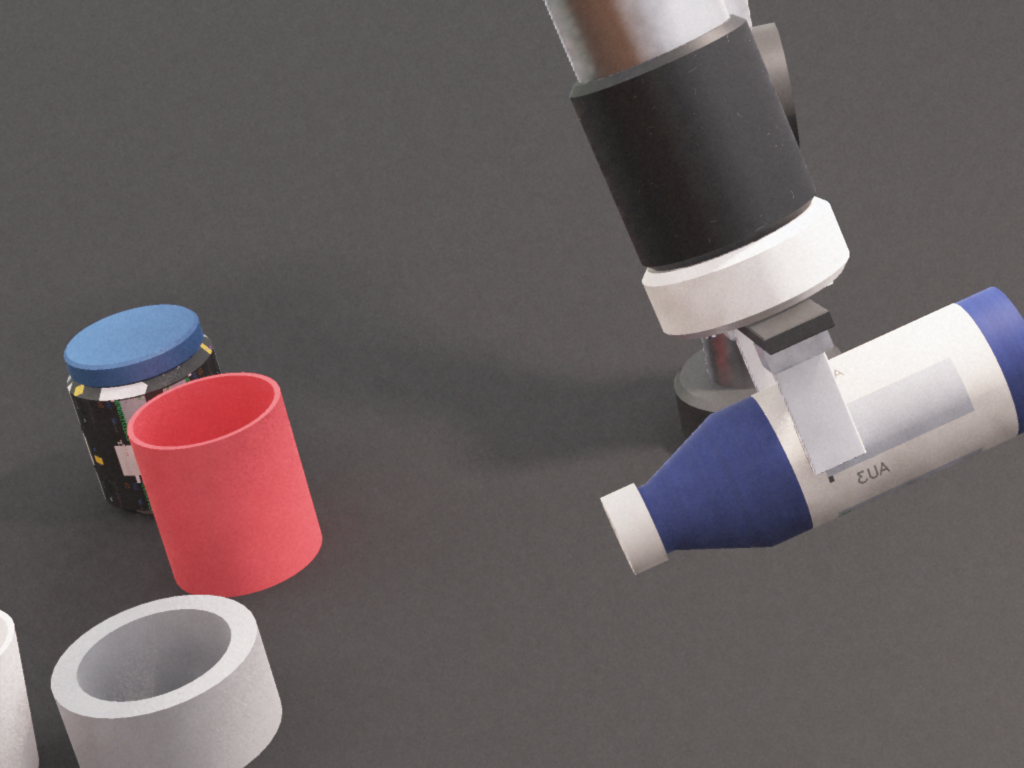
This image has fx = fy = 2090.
Q: Longest side of the mug located at (226, 484) — how long? Reply in plain English.
A: In the real world, the longest dimension of the mug located at (226, 484) is about 0.125 metres.
Q: How wide is the mug located at (226, 484), so I know how far to open the claw? Reply in plain English.
A: The real-world width of the mug located at (226, 484) is close to 0.083 metres.
